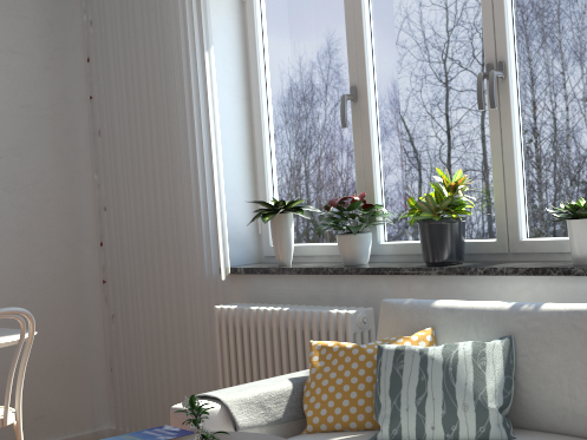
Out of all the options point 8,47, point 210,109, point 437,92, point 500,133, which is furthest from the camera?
point 8,47

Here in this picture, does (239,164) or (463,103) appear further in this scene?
(239,164)

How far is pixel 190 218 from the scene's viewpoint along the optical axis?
16.5 feet

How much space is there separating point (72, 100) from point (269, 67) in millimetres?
1273

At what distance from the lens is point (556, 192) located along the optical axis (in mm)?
3886

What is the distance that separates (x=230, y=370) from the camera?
4.75 metres

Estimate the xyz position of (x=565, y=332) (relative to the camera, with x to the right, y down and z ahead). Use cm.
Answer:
(84, 35, 318)

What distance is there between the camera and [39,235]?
561cm

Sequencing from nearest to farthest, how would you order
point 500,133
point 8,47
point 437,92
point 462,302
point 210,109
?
point 462,302
point 500,133
point 437,92
point 210,109
point 8,47

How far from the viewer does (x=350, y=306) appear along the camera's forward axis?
4.39m

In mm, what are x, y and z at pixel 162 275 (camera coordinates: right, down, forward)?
(-639, 272, 5243)

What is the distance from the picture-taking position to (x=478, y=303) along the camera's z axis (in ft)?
11.5

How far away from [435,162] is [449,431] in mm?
1490

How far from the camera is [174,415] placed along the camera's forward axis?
3.39 metres

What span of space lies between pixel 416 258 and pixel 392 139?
1.73ft

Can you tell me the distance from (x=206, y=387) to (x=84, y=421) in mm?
1015

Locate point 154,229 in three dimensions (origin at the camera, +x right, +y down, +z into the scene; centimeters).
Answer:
(-69, 5, 529)

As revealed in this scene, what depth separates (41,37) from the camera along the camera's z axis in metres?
5.65

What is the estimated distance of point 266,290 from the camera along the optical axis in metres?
4.79

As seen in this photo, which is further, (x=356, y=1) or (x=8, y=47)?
(x=8, y=47)

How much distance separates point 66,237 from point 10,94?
80 cm

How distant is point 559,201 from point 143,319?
7.82ft

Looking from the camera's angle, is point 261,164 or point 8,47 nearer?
point 261,164
